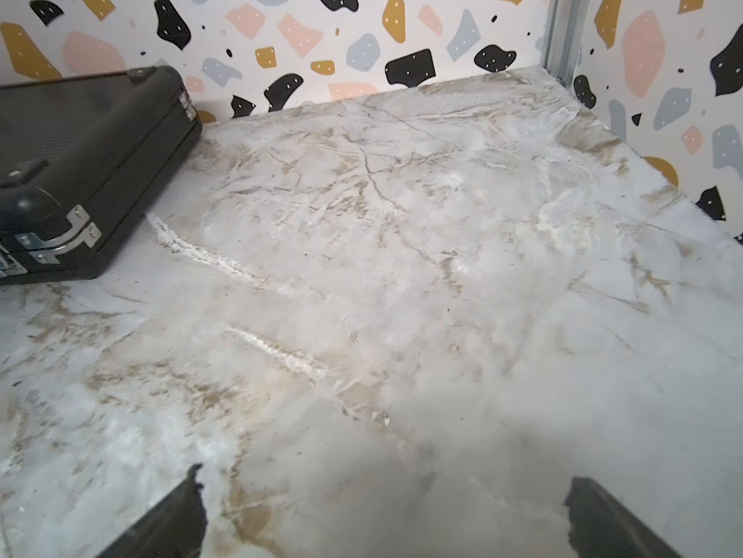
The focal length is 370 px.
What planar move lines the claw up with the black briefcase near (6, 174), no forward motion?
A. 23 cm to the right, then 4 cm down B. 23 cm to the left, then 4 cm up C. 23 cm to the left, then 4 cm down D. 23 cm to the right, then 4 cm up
B.
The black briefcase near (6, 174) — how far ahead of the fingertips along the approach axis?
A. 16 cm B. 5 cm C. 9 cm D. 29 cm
A.
